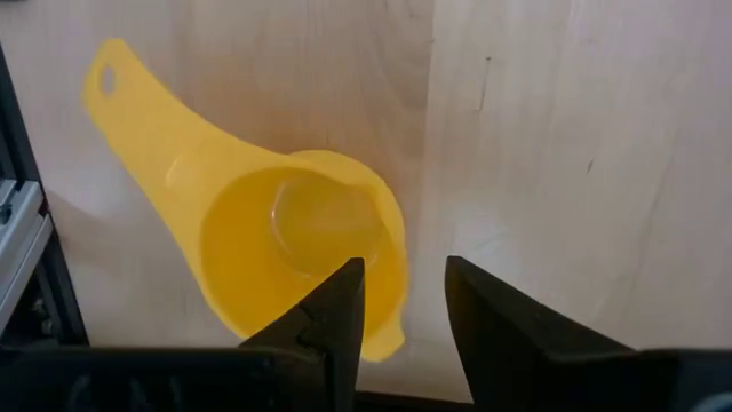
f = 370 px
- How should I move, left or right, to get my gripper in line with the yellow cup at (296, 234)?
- Going by the photo, left.
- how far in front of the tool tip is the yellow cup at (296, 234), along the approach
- 59 millimetres from the fingertips.
